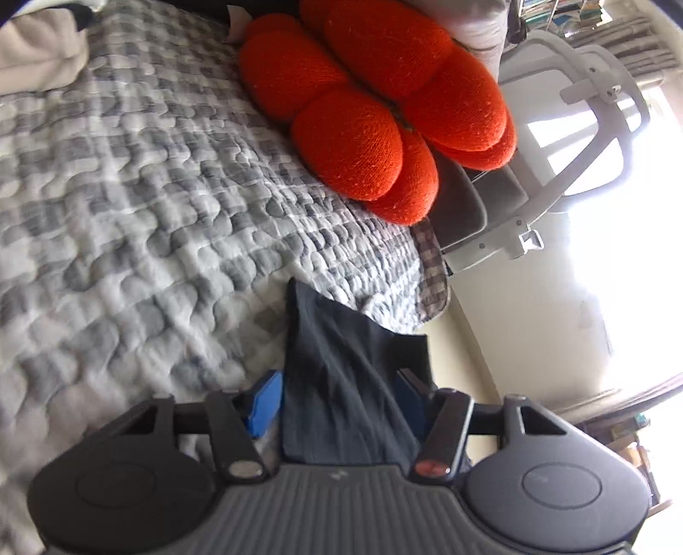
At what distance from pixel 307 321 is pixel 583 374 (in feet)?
7.968

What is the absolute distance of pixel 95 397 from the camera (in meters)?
0.089

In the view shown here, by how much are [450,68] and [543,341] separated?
212.0 centimetres

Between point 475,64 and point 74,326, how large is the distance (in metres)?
0.380

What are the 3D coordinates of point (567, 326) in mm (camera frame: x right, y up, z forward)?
(1537, -157, 1744)

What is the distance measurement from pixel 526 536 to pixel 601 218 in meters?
2.239

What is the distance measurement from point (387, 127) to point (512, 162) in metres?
0.527

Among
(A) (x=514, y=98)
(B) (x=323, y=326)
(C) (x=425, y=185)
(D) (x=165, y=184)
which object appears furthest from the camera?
(A) (x=514, y=98)

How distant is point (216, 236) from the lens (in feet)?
0.554

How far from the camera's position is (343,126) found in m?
0.258

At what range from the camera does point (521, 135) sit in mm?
595

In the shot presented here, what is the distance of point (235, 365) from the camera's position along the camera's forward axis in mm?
147

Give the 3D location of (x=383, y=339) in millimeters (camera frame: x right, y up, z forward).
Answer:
(33, -27, 233)

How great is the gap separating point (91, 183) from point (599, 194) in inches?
34.30

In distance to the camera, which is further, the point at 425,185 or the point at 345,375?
the point at 425,185

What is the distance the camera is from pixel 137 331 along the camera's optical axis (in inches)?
4.48

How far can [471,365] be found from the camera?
199.4 centimetres

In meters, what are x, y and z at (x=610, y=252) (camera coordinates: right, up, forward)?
(1.763, 0.327, 1.492)

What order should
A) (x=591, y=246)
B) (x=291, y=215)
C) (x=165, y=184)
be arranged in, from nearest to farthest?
(x=165, y=184)
(x=291, y=215)
(x=591, y=246)

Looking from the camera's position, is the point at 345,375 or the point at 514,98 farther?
the point at 514,98

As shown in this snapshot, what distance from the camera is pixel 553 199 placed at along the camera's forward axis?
0.602 m

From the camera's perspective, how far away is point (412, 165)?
335mm

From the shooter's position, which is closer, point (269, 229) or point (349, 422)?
point (349, 422)
